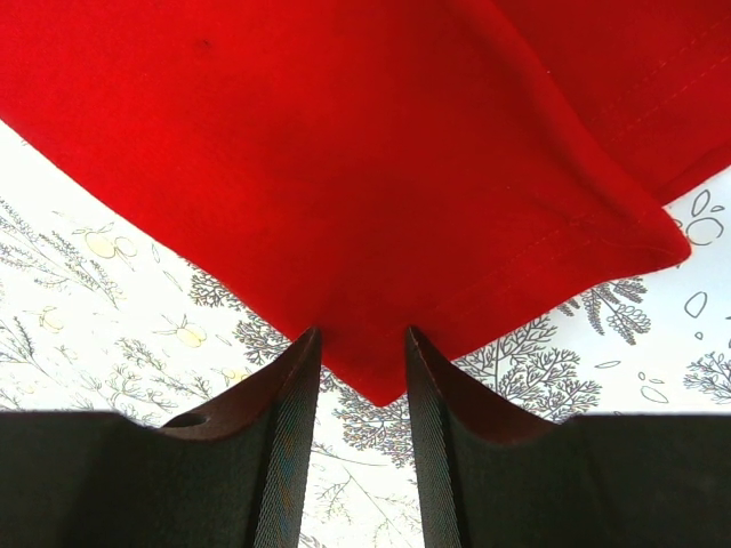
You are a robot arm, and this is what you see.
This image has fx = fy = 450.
Question: Which one is less deep in the scene, the spot at x=415, y=225 or the spot at x=89, y=196?
Answer: The spot at x=415, y=225.

Question: How much extra depth does the spot at x=545, y=315 have over the spot at x=444, y=17?
Answer: 4.3 cm.

Question: From the camera, how far is the spot at x=139, y=238?
Answer: 15.5 cm.

Question: Give me the depth of the spot at x=513, y=155.
Answer: 11.0 cm.

